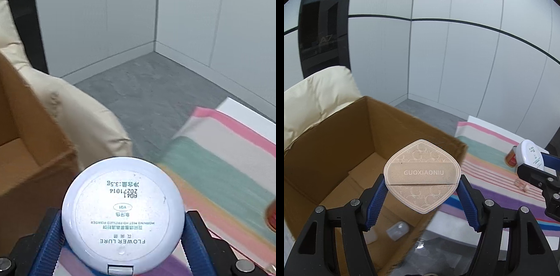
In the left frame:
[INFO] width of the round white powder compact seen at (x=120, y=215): 6 centimetres
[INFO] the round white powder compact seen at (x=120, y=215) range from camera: 11 centimetres
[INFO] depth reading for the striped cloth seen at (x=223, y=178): 40 centimetres
